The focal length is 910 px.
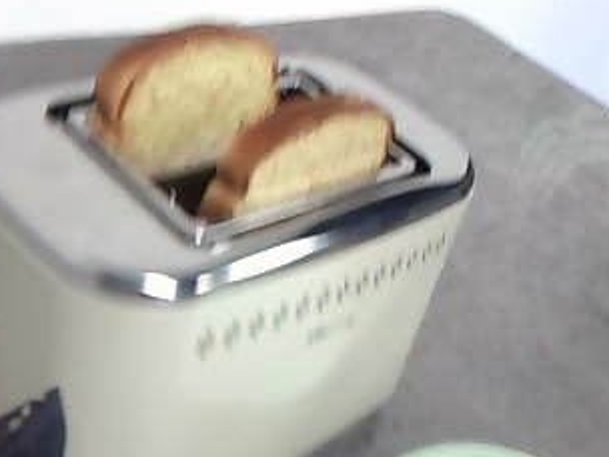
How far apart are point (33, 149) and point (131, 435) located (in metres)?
0.132

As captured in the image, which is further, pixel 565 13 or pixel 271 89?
pixel 565 13

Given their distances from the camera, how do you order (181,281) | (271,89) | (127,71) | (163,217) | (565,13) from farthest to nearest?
(565,13) → (271,89) → (127,71) → (163,217) → (181,281)

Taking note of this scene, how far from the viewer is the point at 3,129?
0.416m

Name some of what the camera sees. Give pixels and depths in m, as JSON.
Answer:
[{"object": "toaster", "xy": [203, 333], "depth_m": 0.381}]

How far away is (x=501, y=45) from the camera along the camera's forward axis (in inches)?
47.03

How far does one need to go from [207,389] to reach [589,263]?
488 millimetres

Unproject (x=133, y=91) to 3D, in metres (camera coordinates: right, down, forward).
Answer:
(-0.078, -0.063, 0.424)

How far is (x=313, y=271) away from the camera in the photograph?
40.8cm

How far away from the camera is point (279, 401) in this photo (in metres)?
0.457

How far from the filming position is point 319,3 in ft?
3.690

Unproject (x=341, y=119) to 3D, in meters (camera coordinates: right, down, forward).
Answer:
(0.017, -0.050, 0.417)

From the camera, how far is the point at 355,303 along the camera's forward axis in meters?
0.453

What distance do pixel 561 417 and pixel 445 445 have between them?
99mm

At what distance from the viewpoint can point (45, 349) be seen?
38.9cm

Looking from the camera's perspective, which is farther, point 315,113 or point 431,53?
point 431,53

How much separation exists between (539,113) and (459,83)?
0.100 m

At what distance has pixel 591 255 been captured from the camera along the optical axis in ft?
2.630
